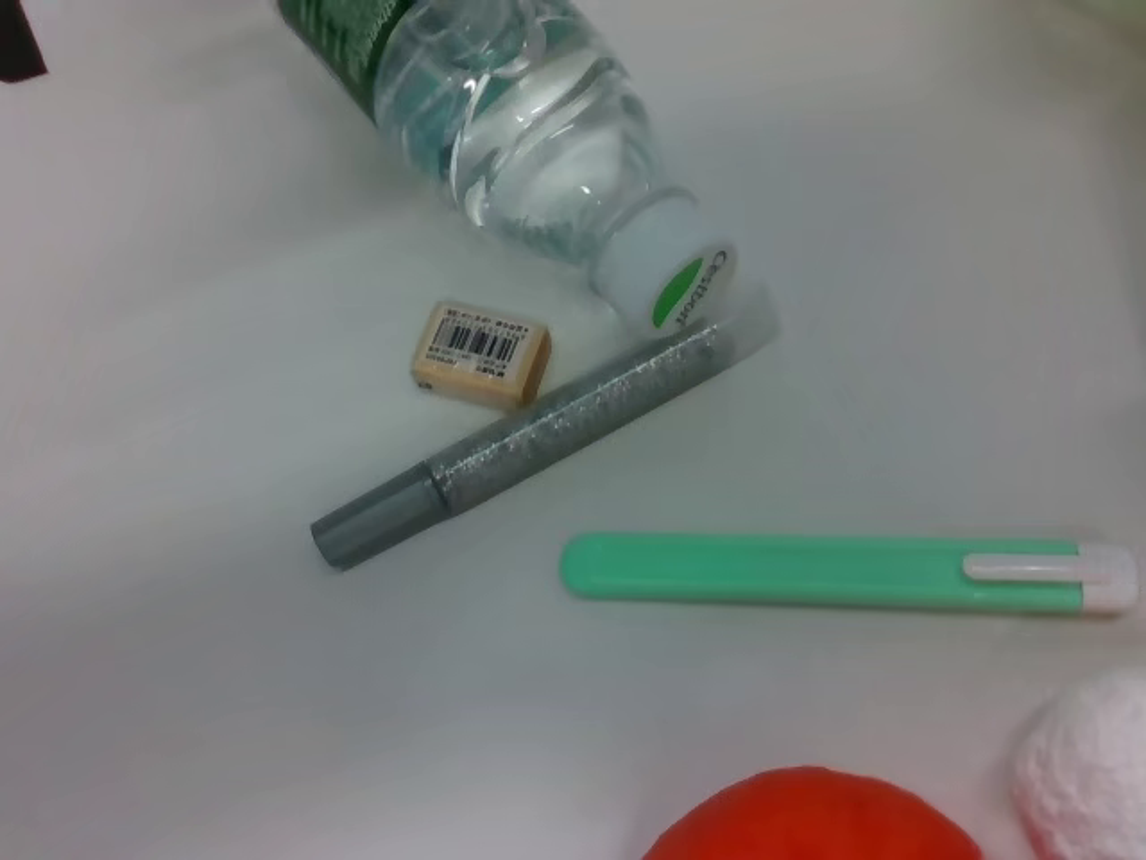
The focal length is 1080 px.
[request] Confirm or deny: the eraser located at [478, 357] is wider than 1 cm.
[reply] Yes.
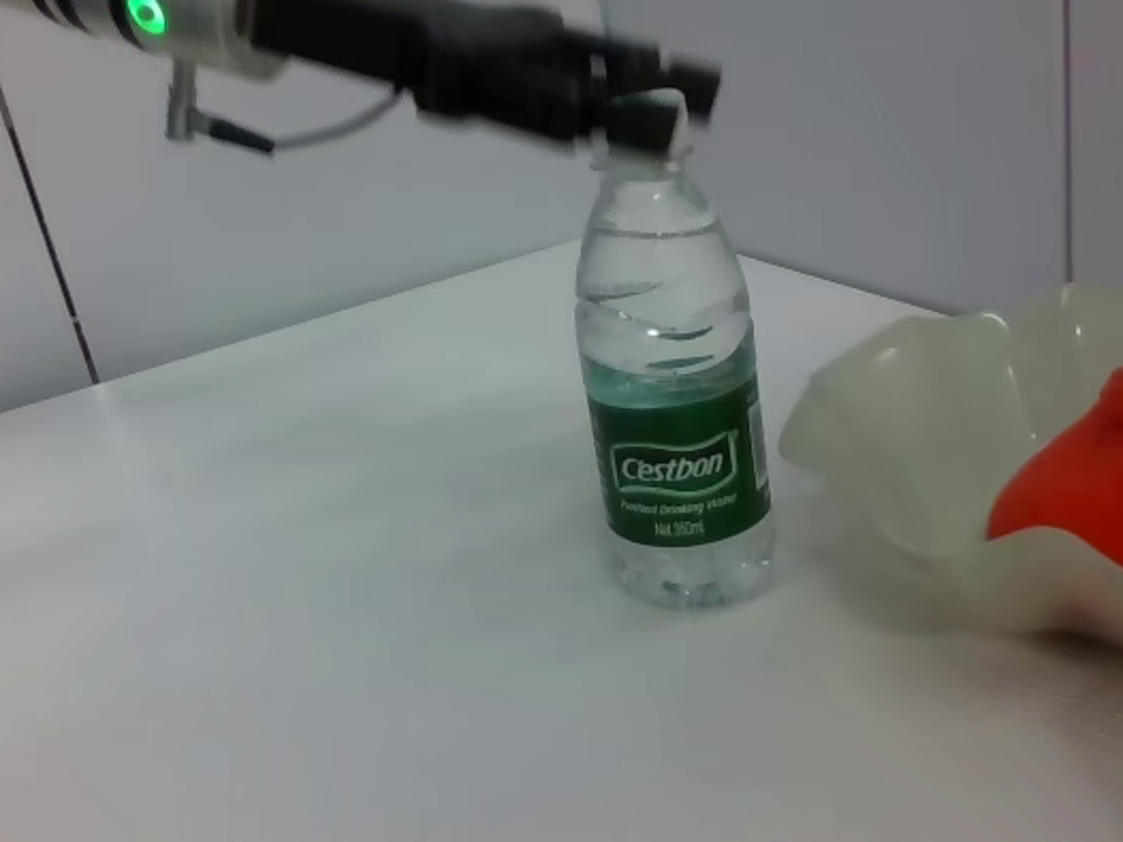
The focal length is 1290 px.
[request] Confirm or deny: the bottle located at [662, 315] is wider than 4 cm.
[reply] Yes.
